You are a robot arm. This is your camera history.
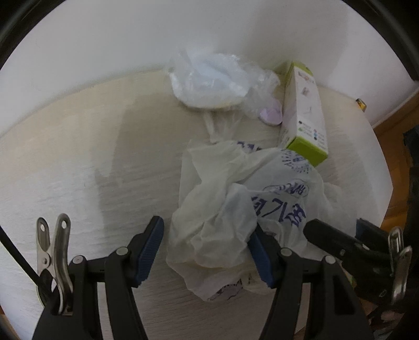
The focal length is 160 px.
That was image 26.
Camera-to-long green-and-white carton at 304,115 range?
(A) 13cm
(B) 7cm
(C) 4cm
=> (A)
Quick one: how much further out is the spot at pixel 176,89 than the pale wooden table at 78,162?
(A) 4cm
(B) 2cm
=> (A)
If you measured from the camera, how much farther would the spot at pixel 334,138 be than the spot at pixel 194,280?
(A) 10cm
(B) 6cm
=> (A)
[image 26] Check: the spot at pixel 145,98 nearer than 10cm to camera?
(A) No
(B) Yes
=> (A)
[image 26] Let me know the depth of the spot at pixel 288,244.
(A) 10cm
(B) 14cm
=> (A)
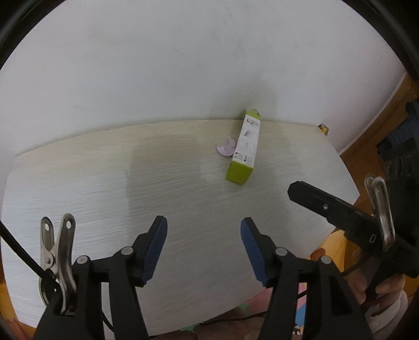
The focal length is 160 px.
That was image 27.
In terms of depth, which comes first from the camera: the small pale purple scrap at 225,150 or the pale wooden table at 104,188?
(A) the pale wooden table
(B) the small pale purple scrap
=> (A)
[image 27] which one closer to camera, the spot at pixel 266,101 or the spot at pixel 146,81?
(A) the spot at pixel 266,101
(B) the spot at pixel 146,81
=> (B)
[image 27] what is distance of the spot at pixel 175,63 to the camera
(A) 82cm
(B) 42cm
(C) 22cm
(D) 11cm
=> (C)
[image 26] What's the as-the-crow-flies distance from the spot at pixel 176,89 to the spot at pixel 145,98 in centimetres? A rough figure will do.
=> 4cm
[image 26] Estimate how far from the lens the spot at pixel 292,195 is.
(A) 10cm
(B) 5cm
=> (A)
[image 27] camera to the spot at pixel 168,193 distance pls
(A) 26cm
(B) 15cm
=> (A)
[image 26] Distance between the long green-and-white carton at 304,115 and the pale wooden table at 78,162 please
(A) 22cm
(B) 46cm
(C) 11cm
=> (A)
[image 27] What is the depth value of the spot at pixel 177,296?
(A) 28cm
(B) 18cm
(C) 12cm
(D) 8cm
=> (B)
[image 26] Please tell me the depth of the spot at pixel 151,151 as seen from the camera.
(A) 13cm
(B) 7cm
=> (A)
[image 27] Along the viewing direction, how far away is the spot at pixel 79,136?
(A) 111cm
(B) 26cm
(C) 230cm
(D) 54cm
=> (B)
